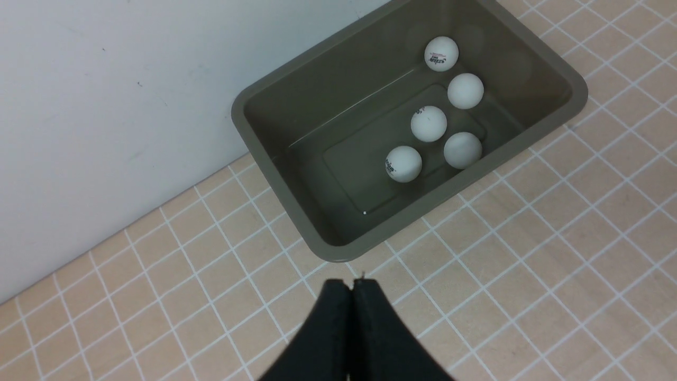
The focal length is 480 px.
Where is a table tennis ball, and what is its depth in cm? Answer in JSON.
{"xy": [403, 160], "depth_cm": 51.3}
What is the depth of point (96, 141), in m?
0.47
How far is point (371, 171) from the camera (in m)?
0.55
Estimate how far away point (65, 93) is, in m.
0.41
